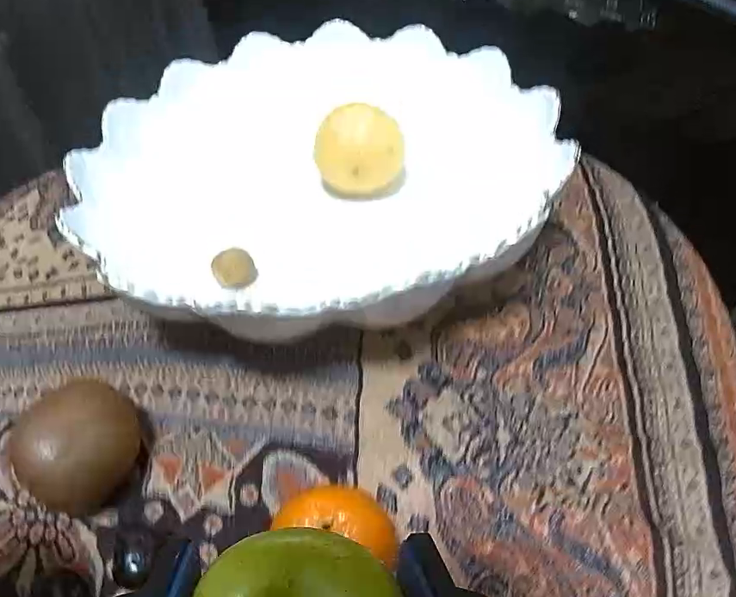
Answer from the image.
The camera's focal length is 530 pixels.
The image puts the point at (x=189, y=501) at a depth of 210 millimeters.
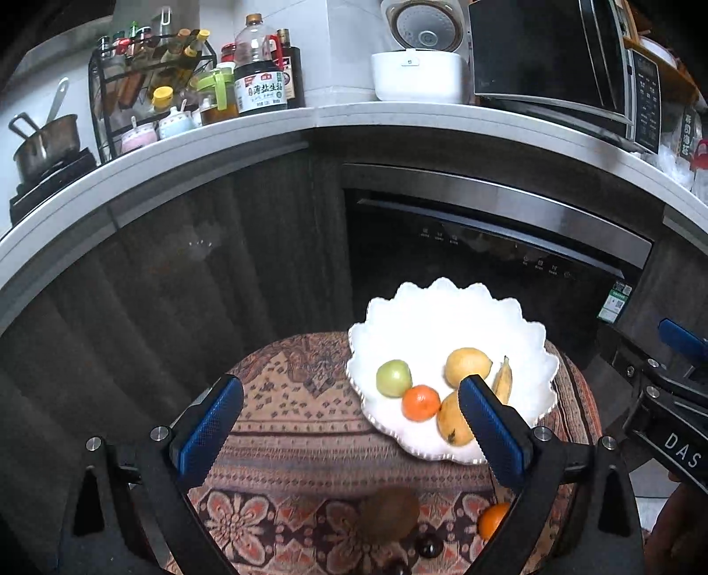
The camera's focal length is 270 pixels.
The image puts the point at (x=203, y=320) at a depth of 381 millimeters.
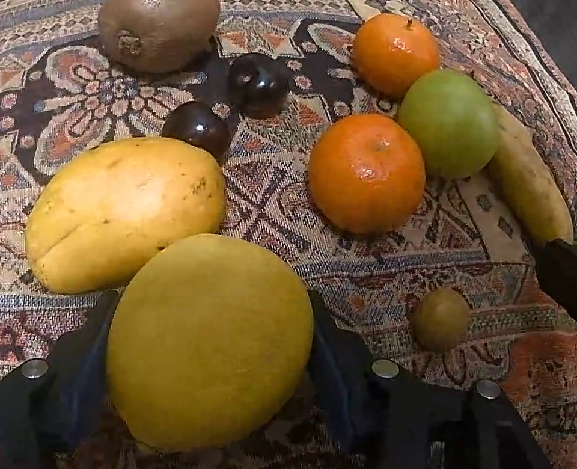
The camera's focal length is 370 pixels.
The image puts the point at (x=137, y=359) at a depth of 78 millimeters.
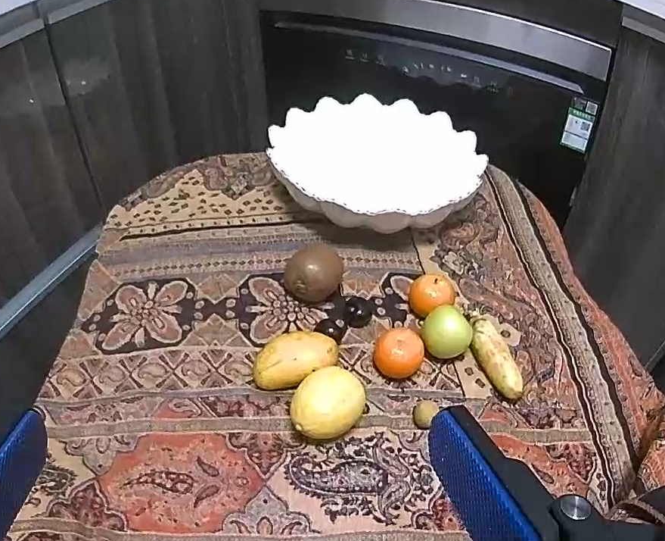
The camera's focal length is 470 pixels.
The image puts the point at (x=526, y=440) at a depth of 373 millimeters.
